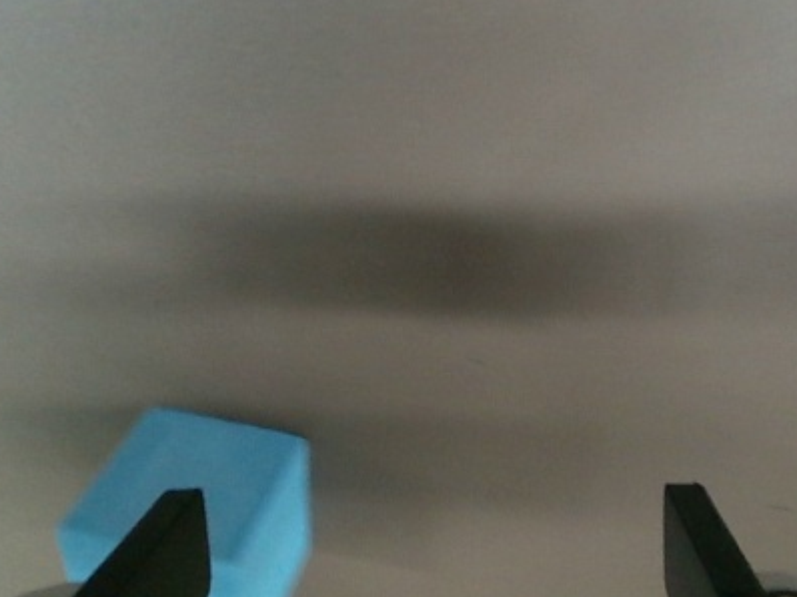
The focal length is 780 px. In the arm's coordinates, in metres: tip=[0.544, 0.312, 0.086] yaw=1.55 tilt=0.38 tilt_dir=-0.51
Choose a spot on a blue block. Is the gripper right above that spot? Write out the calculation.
Blue block: at (249, 469)
Where the gripper would land: (502, 282)
Gap right in the image ≈ -0.084 m
Gap up in the image ≈ -0.067 m
Image right, in the arm's axes = (cos(yaw), sin(yaw)) = (cos(1.55), sin(1.55)) = (0.021, 1.000)
Image up, in the arm's axes = (-sin(yaw), cos(yaw)) = (-1.000, 0.021)
Move = gap right * image right + gap up * image up = -0.084 * (0.021, 1.000) + (-0.067) * (-1.000, 0.021) = (0.065, -0.085) m
New position = tip + move = (0.544, 0.312) + (0.065, -0.085) = (0.609, 0.227) m
Length of the move = sqrt(0.065^2 + (-0.085)^2) = 0.107 m
Lined up (within 0.02 m)? 0.107 >= 0.02, so no
